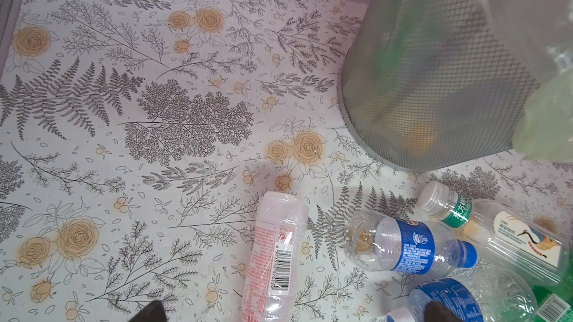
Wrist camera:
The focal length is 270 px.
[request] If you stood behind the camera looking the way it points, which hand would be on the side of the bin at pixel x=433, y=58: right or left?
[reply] Right.
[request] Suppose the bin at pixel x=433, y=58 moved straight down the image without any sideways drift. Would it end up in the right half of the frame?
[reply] Yes.
